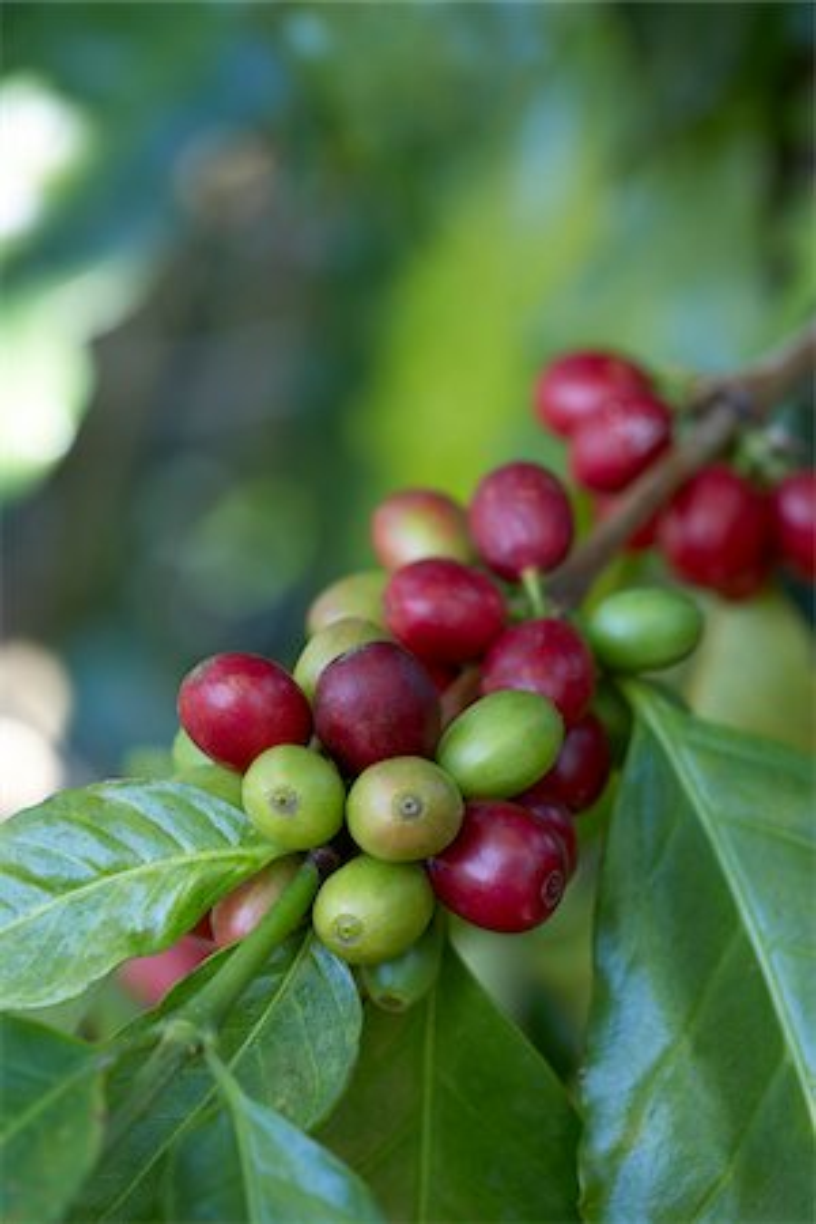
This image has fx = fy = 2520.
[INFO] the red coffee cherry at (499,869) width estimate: 1.4 cm
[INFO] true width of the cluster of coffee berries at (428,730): 4.7 cm
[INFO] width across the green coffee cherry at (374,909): 1.4 cm
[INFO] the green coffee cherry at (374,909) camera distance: 28.6 cm
